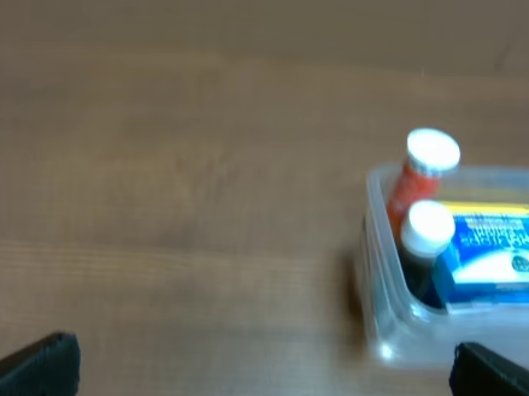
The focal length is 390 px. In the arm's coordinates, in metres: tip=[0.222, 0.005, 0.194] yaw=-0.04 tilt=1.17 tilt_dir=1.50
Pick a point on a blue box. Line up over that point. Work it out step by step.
Blue box: at (510, 246)
Where the gripper would land: below the image
Offset right in the image ≈ 0.195 m
Offset up in the image ≈ 0.139 m
Image right, in the arm's axes = (cos(yaw), sin(yaw)) = (cos(-0.04), sin(-0.04)) = (0.999, -0.040)
Image up, in the arm's axes = (-sin(yaw), cos(yaw)) = (0.040, 0.999)
Move = offset right × image right + offset up × image up = 0.195 × (0.999, -0.040) + 0.139 × (0.040, 0.999) = (0.200, 0.131) m
Target = tip + move = (0.222, 0.005) + (0.200, 0.131) = (0.422, 0.136) m
Distance to move = √(0.200² + 0.131²) = 0.239 m
Already lined up (within 0.02 m)? 0.239 ≥ 0.02, so no
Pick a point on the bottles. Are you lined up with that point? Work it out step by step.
Bottles: at (430, 229)
Where the gripper would land: below the image
Offset right in the image ≈ 0.110 m
Offset up in the image ≈ 0.118 m
Image right, in the arm's axes = (cos(yaw), sin(yaw)) = (cos(-0.04), sin(-0.04)) = (0.999, -0.040)
Image up, in the arm's axes = (-sin(yaw), cos(yaw)) = (0.040, 0.999)
Move = offset right × image right + offset up × image up = 0.110 × (0.999, -0.040) + 0.118 × (0.040, 0.999) = (0.115, 0.113) m
Target = tip + move = (0.222, 0.005) + (0.115, 0.113) = (0.337, 0.118) m
Distance to move = √(0.115² + 0.113²) = 0.161 m
Lined up (within 0.02 m)? 0.161 ≥ 0.02, so no
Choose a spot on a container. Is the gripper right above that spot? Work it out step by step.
Container: at (383, 325)
Where the gripper would land: below the image
Offset right in the image ≈ 0.095 m
Offset up in the image ≈ 0.083 m
Image right, in the arm's axes = (cos(yaw), sin(yaw)) = (cos(-0.04), sin(-0.04)) = (0.999, -0.040)
Image up, in the arm's axes = (-sin(yaw), cos(yaw)) = (0.040, 0.999)
Move = offset right × image right + offset up × image up = 0.095 × (0.999, -0.040) + 0.083 × (0.040, 0.999) = (0.098, 0.079) m
Target = tip + move = (0.222, 0.005) + (0.098, 0.079) = (0.320, 0.084) m
Distance to move = √(0.098² + 0.079²) = 0.126 m
Lined up (within 0.02 m)? 0.126 ≥ 0.02, so no
